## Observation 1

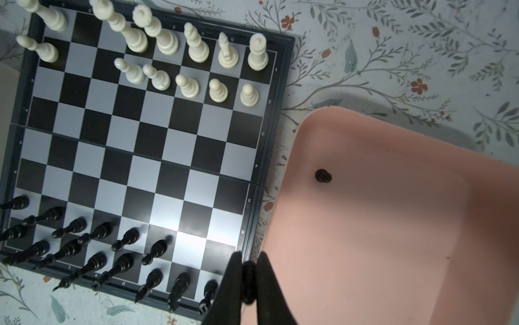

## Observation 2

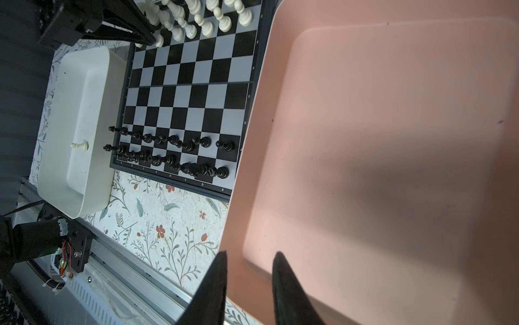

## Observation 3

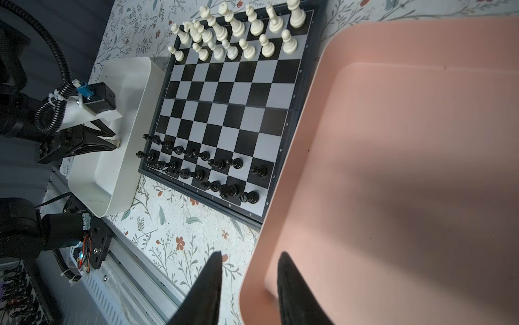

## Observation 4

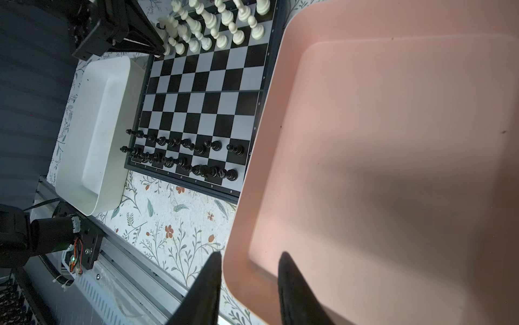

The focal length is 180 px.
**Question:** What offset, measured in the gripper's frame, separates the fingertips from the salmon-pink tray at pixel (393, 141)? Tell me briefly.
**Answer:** Shift 12.9 cm to the right, 2.8 cm up and 8.7 cm forward.

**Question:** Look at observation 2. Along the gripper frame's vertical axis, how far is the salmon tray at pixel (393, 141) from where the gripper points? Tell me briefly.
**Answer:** 3.0 cm up.

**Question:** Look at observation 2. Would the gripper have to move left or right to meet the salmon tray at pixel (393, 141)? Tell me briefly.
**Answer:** Going by the photo, right.

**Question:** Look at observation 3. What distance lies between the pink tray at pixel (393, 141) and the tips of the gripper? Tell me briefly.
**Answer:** 16.0 cm away.

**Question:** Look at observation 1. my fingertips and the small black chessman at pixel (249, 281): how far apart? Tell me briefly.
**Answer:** The gap is 1.1 cm.

